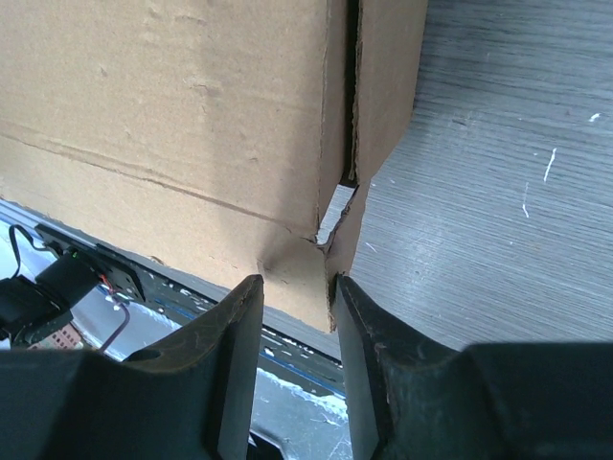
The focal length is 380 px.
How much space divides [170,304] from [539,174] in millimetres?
462

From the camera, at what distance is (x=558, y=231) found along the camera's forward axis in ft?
0.594

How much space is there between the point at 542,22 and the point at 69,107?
184mm

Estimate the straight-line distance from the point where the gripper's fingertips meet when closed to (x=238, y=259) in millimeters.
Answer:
26

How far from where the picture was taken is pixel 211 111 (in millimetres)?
116

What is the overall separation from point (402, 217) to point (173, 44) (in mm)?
156

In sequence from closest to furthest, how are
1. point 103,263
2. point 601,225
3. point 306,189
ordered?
point 306,189 < point 601,225 < point 103,263

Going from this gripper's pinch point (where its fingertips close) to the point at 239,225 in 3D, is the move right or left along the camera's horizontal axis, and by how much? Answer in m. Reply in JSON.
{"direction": "left", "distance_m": 0.021}

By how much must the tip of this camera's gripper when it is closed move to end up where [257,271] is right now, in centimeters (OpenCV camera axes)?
(-1.6, -0.3, 0.6)

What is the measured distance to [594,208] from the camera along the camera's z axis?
0.166m

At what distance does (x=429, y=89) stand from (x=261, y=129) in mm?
95

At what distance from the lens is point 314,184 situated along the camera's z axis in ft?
0.363

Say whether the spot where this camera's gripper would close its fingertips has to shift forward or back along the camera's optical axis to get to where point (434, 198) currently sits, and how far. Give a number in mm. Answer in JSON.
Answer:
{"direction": "forward", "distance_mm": 54}

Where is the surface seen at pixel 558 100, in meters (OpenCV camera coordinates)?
(0.101, -0.053, 0.146)

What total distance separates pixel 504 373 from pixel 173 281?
0.460m

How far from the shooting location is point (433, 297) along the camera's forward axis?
25.5cm

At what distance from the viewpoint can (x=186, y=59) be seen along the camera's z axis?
10.9cm

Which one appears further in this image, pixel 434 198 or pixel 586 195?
pixel 434 198

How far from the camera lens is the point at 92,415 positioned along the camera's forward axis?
36 millimetres

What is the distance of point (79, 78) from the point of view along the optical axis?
0.458ft

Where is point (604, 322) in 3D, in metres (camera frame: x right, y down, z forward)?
(0.165, 0.048, 0.202)

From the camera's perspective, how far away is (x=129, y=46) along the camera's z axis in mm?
118

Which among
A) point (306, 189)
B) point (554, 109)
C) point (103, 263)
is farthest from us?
point (103, 263)

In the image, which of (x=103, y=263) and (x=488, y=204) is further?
(x=103, y=263)

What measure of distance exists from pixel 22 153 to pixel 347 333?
0.202m

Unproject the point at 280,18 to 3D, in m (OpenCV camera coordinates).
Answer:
(-0.005, -0.051, 0.088)
